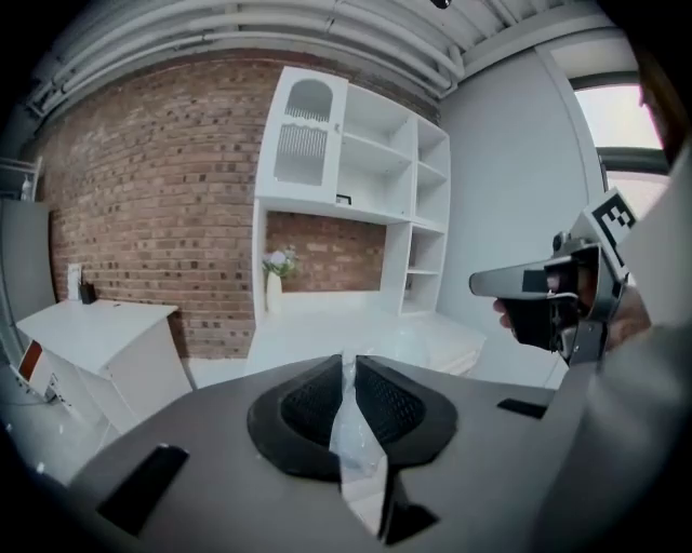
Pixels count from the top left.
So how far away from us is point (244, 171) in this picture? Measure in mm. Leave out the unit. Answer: 685
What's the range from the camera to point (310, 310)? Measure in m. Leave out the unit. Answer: 0.844
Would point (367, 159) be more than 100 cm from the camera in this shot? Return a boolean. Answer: False
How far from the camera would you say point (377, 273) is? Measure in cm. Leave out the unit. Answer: 109.8
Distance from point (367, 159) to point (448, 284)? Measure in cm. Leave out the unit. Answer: 106.1
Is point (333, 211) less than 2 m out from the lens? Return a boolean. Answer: True
